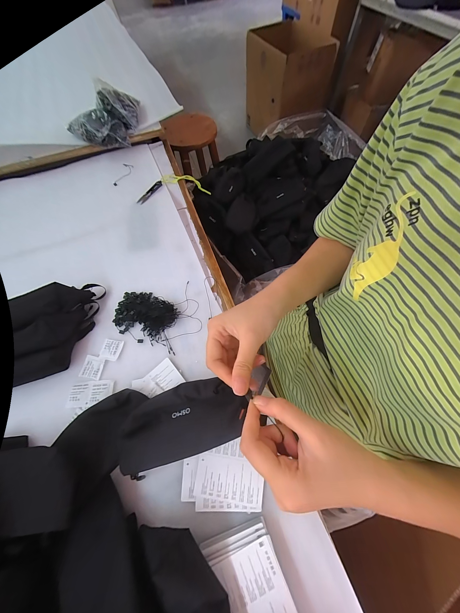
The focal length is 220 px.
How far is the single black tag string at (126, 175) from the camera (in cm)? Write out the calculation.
Endpoints: (127, 163), (115, 186)
Physical span ≈ 7.6 cm
Span in the image = √((127 − 115)² + (186 − 163)²) = 26 px
Depth = focal length × physical span ÷ span in the image = 220 × 7.6 ÷ 26 = 64.3 cm
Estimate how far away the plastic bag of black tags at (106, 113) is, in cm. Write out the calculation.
Endpoints: (77, 116), (130, 144)
Physical span ≈ 17.9 cm
Span in the image = √((130 − 77)² + (144 − 116)²) = 60 px
Depth = focal length × physical span ÷ span in the image = 220 × 17.9 ÷ 60 = 65.6 cm
